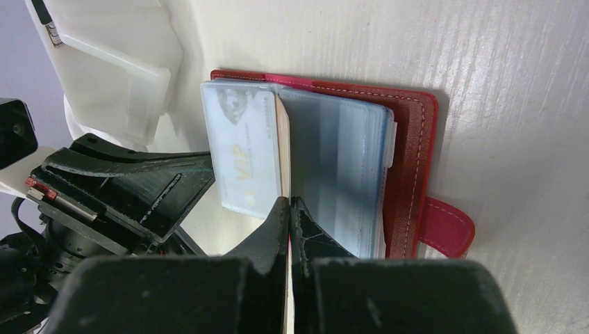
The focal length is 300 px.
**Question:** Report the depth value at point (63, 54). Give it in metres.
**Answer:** 0.288 metres

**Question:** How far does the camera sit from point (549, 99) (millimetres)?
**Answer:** 83 millimetres

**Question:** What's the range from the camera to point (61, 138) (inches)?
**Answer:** 25.2 inches

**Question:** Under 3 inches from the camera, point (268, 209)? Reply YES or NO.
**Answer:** NO

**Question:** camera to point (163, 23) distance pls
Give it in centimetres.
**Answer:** 23.9 centimetres

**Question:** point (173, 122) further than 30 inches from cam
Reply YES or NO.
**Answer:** NO

